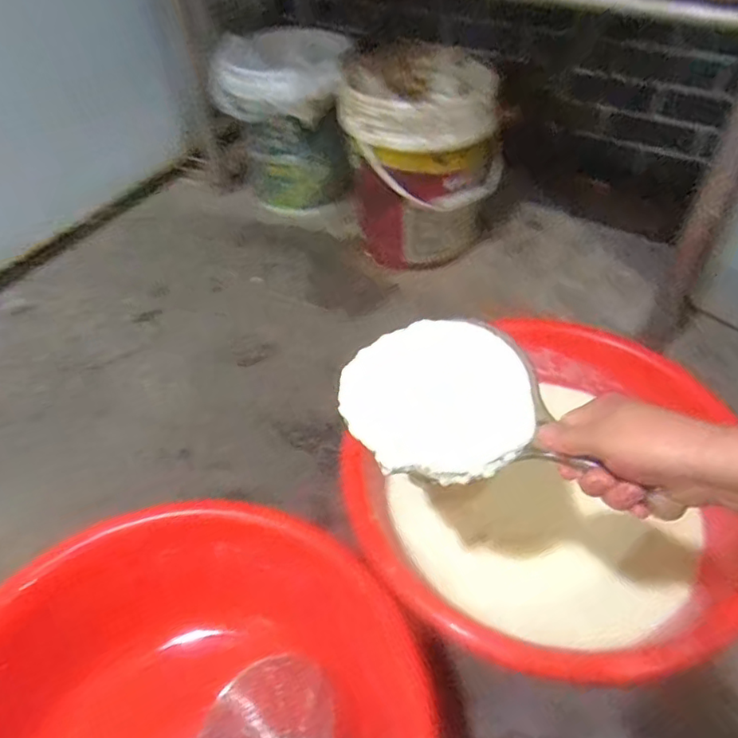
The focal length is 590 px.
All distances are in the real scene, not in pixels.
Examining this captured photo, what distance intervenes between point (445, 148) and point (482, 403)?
73.9 cm

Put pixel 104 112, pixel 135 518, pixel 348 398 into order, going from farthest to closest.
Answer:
pixel 104 112 > pixel 135 518 > pixel 348 398

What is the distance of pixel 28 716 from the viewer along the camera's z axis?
2.129ft

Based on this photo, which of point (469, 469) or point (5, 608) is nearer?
point (469, 469)

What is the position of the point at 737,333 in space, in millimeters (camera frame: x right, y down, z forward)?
(691, -66, 1105)

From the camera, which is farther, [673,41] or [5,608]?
[673,41]

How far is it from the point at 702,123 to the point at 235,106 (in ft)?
3.263

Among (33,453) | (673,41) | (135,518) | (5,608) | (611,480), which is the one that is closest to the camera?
(611,480)

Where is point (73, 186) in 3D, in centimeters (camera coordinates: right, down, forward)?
(-75.0, -46.5, 149.9)

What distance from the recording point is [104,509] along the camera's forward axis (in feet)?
3.128

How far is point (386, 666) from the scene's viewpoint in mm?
614

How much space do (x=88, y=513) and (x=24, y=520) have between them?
3.75 inches

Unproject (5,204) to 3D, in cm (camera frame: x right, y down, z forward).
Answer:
(-86.6, -39.2, 140.4)

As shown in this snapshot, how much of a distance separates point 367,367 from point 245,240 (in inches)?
38.50

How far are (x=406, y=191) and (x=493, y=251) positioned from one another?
0.932 feet

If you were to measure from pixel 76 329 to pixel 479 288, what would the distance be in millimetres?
864

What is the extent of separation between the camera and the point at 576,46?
1285 millimetres

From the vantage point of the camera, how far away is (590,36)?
49.02 inches

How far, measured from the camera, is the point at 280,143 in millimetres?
1376

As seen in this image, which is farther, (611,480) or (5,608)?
(5,608)

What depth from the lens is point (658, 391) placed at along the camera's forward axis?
2.781ft

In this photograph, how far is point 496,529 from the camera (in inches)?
30.12

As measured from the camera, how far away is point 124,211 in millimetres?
1575
